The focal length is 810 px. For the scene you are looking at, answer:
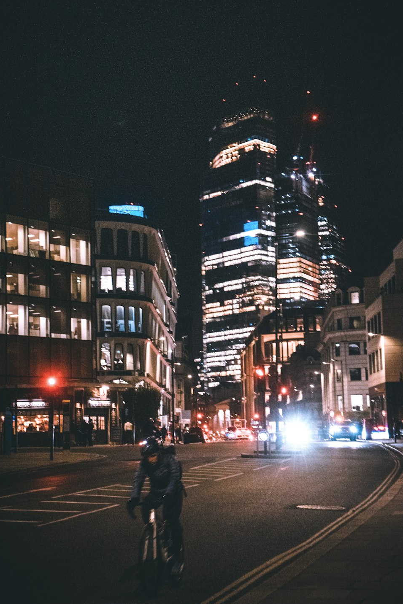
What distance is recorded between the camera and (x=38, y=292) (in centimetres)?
6020

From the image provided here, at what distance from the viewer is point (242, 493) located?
1963 centimetres

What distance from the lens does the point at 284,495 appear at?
19006 mm

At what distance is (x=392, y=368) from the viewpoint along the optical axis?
7636cm

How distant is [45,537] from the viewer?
1272 cm

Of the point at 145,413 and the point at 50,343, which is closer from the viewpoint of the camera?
the point at 50,343

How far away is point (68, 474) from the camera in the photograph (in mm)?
27878

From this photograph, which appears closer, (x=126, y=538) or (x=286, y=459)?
(x=126, y=538)

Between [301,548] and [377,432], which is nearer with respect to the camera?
[301,548]

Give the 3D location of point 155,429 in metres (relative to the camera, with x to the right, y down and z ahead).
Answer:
(-0.52, 1.42, 9.09)

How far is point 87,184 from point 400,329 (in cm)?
3289

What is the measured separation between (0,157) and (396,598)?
5432cm

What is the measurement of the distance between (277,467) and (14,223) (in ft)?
116

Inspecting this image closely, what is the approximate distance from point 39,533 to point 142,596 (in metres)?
5.33

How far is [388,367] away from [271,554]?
6792 cm

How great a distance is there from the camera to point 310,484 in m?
21.8

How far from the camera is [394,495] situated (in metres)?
17.8

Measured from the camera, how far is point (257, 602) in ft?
24.5

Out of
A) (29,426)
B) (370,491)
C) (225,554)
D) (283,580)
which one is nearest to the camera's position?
(283,580)

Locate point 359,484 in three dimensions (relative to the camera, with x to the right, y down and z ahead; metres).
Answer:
(4.20, 4.87, 21.64)

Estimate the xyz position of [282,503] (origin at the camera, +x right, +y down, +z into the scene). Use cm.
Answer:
(173, 428, 1727)

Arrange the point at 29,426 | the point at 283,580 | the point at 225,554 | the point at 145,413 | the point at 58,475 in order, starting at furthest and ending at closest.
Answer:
the point at 145,413 > the point at 29,426 > the point at 58,475 > the point at 225,554 > the point at 283,580

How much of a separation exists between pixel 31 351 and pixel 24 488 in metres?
37.4
